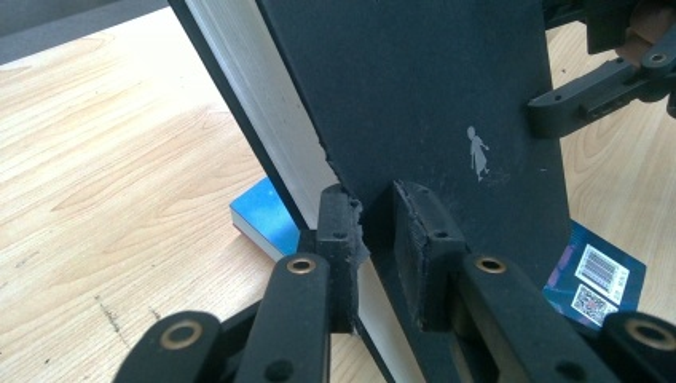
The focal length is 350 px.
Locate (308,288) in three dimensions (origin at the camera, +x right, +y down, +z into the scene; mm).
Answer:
(-5, 17, 61)

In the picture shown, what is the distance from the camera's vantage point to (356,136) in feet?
0.315

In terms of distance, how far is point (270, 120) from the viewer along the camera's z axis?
9.4 centimetres

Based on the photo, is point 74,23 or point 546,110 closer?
point 546,110

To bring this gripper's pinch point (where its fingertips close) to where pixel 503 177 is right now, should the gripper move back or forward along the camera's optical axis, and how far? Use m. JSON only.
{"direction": "forward", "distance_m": 0.051}

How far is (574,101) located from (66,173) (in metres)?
0.343

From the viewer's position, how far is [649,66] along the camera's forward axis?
151 mm

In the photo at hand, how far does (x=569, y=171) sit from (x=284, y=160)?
0.335m

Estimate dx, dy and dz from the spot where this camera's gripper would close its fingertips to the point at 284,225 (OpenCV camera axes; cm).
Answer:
(-4.5, 1.5, 11.1)

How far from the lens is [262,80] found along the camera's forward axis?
3.47 inches

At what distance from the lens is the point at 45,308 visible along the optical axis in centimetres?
21.3

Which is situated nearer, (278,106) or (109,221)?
(278,106)

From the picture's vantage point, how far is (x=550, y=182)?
0.200 meters

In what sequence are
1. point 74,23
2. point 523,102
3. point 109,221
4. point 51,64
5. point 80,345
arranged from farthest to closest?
point 74,23 > point 51,64 > point 109,221 > point 80,345 > point 523,102

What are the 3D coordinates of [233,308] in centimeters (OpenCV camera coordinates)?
(-6.9, 7.7, 22.7)

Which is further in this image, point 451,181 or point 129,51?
point 129,51

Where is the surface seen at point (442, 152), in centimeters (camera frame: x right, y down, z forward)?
(3.8, -1.4, 12.7)

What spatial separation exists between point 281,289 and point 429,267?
0.031m

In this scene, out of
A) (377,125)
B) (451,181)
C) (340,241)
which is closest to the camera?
(340,241)

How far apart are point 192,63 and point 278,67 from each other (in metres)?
0.319

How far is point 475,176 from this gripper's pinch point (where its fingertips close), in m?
0.062

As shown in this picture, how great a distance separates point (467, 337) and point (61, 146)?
0.338 meters

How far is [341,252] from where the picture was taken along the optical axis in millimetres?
72

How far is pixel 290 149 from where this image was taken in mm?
98

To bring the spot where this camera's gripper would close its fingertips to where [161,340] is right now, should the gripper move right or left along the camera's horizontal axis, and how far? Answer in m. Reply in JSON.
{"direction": "left", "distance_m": 0.037}

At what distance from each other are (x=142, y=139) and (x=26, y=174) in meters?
0.084

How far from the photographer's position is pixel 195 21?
8.3 centimetres
